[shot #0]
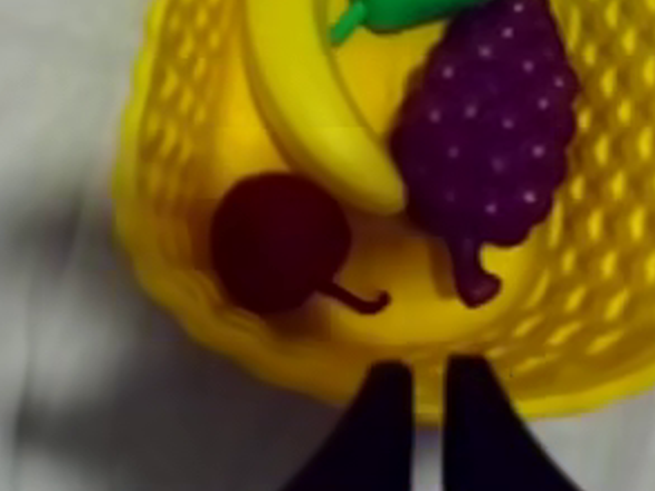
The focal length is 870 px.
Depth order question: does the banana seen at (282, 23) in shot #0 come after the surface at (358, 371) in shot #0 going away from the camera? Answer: Yes.
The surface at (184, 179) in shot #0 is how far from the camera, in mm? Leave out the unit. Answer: 271
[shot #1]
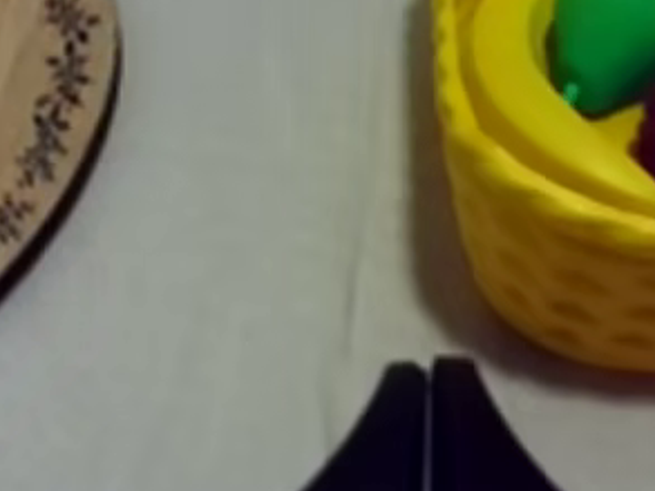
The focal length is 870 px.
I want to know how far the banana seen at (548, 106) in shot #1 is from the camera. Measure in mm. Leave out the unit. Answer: 312
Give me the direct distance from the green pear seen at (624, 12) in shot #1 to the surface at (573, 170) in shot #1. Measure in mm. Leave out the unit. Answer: 78
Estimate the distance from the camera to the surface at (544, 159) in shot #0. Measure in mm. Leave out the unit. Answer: 291
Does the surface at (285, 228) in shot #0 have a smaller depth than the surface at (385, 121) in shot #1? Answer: Yes.
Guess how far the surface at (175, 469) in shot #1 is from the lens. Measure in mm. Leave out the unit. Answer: 270
